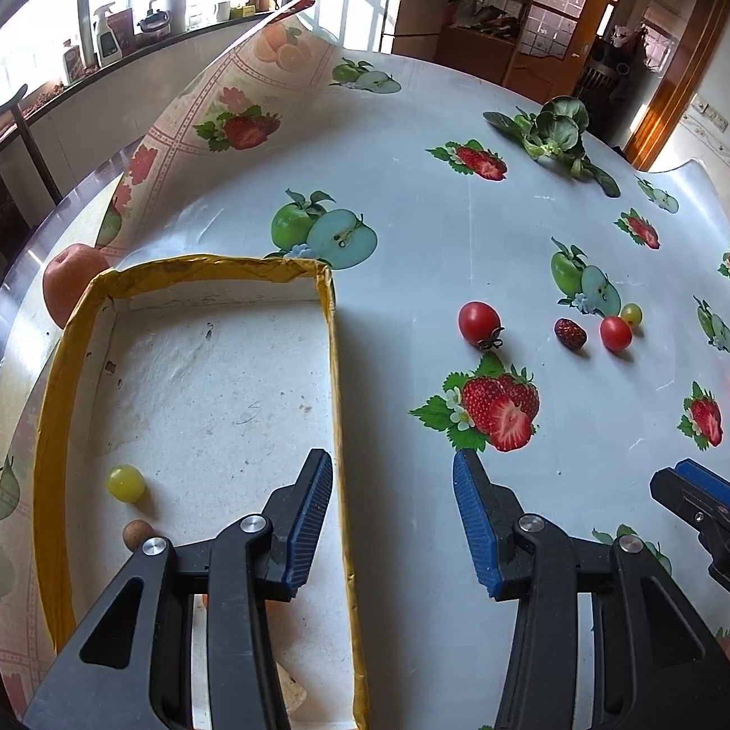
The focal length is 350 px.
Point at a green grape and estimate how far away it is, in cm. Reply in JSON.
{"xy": [126, 483], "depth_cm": 14.8}
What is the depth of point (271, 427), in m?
0.197
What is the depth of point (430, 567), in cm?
17.4
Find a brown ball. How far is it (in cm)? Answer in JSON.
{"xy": [137, 534], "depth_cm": 13.6}
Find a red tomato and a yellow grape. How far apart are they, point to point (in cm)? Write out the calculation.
Red tomato: pixel (478, 323), depth ≈ 23.0 cm
Yellow grape: pixel (631, 313), depth ≈ 27.2 cm
Gap in the image plane ≈ 17.3 cm
Depth gap = 27.2 - 23.0 = 4.2 cm
Straight-line distance = √(gap in the image plane² + depth gap²) = √(17.3² + 4.2²) = 17.8 cm
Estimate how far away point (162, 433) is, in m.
0.184
